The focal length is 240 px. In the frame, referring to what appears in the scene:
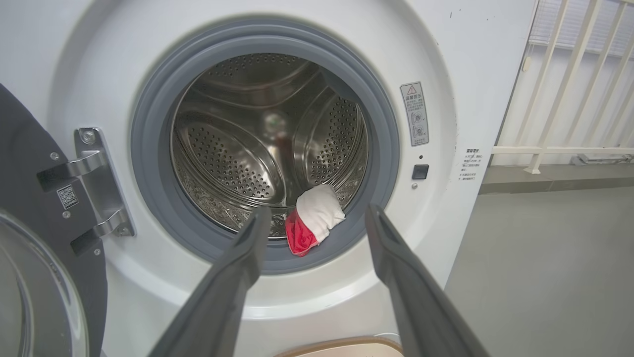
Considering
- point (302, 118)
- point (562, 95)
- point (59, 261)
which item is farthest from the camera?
point (562, 95)

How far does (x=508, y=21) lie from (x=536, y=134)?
1.57m

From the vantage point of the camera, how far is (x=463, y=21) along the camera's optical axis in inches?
9.70

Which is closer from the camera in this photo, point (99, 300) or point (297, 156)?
point (99, 300)

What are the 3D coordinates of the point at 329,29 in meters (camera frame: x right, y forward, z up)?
(0.013, 0.243, 0.146)

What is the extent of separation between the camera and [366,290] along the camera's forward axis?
0.38 metres

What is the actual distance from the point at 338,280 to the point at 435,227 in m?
0.17

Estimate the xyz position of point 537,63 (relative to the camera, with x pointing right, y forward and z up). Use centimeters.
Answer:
(116.6, 121.5, 58.2)

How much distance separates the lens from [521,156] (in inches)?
56.46

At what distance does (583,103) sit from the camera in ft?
4.15

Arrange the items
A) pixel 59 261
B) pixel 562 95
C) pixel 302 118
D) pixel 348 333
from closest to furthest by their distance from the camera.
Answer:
1. pixel 59 261
2. pixel 348 333
3. pixel 302 118
4. pixel 562 95

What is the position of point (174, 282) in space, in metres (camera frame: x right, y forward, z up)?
(-0.202, 0.333, -0.155)

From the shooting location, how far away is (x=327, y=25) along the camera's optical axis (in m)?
0.24

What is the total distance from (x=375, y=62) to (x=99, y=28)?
0.877ft

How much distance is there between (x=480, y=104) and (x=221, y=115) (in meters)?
0.50

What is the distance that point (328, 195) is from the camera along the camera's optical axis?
1.471 ft

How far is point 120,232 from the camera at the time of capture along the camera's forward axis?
288mm

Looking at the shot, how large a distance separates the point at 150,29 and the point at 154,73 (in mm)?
39

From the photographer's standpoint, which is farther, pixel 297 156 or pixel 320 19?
pixel 297 156

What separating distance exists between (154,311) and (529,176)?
1.79 m

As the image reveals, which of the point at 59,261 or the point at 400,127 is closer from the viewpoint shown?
the point at 59,261

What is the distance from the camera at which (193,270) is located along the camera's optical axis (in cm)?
33.3

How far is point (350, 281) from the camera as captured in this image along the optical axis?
39.2 cm
